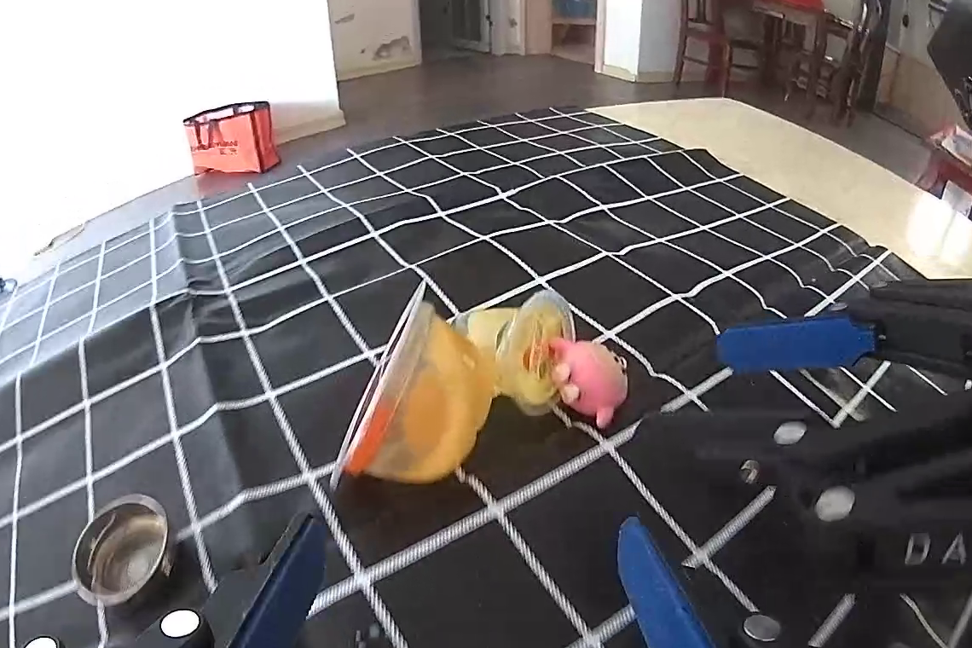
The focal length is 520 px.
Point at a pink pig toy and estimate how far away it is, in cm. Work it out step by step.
Pixel: (592, 384)
Edges: (554, 354), (623, 403)
Span in the image = sqrt((623 - 554)**2 + (403 - 354)**2) = 85 px
True span ~ 3.2 cm
Distance from the camera = focal length * true span / span in the image = 520 * 3.2 / 85 = 19.6 cm
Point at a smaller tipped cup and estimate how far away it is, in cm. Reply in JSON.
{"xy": [532, 359], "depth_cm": 19.0}
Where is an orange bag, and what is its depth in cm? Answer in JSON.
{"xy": [229, 139], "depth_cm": 153.0}
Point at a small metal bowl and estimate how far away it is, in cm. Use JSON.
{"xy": [123, 555], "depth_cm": 15.2}
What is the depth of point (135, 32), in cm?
126.6
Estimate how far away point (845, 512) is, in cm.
7.4
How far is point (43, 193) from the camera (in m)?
1.41
